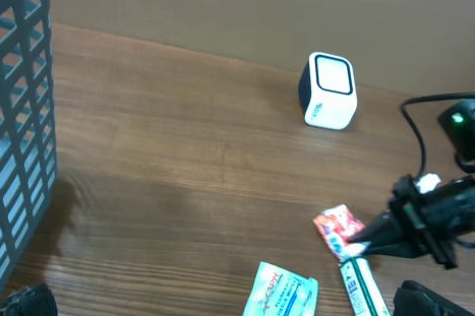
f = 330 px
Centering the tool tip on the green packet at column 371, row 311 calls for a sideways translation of 15.7 centimeters right.
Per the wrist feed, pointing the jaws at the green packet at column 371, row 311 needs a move down.
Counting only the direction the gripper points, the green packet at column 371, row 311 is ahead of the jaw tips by 18.9 centimeters.
